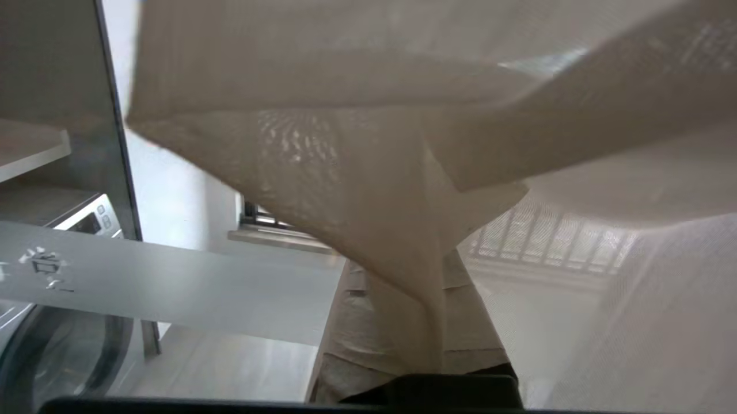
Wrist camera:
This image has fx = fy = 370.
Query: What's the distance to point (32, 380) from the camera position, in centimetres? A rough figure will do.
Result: 91 cm
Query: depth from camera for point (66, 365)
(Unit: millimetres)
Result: 1042 mm
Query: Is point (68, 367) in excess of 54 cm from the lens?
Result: Yes
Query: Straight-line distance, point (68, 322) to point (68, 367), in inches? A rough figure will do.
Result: 7 in
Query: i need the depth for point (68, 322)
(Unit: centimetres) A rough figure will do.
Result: 97 cm
